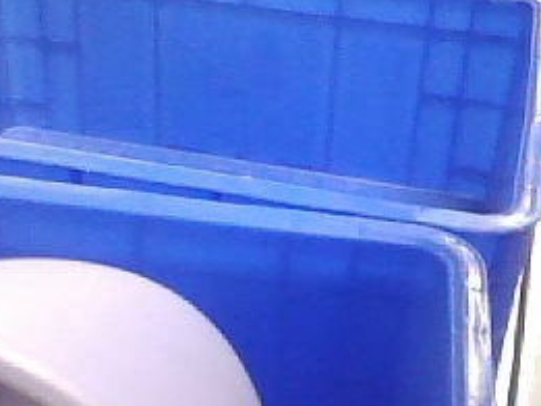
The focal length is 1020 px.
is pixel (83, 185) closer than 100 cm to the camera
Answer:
Yes.
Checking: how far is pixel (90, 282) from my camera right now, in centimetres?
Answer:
13.4
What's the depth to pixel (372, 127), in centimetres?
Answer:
74.6
